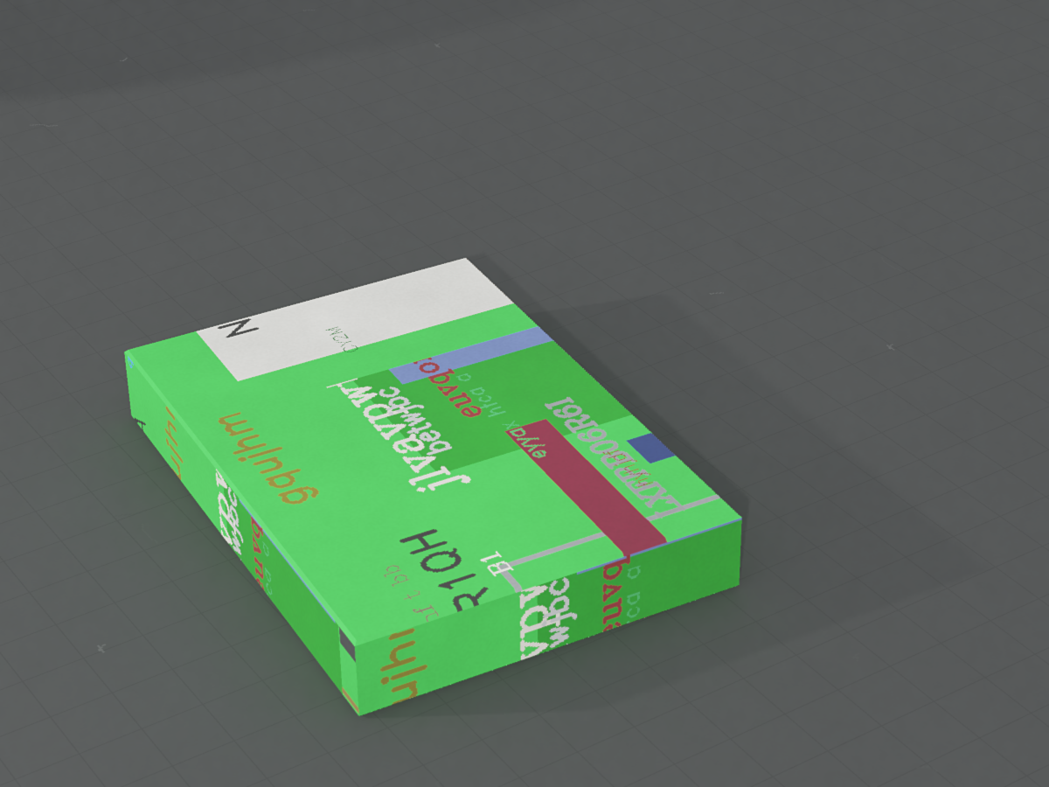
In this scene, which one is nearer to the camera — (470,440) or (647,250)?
(470,440)

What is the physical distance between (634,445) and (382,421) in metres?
0.061

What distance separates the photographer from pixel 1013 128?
796 mm

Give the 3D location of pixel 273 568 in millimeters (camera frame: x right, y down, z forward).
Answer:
(-57, 40, 588)

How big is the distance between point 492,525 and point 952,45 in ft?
1.092

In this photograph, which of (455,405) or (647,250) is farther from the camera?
(647,250)

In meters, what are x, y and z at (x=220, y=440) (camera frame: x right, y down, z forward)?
(-0.073, 0.011, 0.616)

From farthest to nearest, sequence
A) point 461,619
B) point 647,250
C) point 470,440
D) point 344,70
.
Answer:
point 344,70 → point 647,250 → point 470,440 → point 461,619

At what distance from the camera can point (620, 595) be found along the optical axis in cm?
58.1

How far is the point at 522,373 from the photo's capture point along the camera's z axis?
64.0cm

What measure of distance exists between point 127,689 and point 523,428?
0.379 ft

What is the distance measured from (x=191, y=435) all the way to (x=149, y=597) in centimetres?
4.3

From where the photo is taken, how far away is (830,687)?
1.863ft

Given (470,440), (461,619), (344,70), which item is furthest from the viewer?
(344,70)

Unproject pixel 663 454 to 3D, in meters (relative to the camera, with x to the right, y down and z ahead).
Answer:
(0.033, 0.014, 0.609)

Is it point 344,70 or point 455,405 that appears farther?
point 344,70

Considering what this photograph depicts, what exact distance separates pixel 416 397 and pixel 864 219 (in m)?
0.179

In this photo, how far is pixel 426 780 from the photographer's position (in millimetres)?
544

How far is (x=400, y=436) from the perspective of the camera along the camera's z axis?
2.024 ft

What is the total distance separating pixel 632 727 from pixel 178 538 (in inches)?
5.05

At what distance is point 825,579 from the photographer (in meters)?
0.601

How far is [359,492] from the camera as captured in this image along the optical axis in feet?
1.959

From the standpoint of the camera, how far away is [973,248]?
2.403 feet
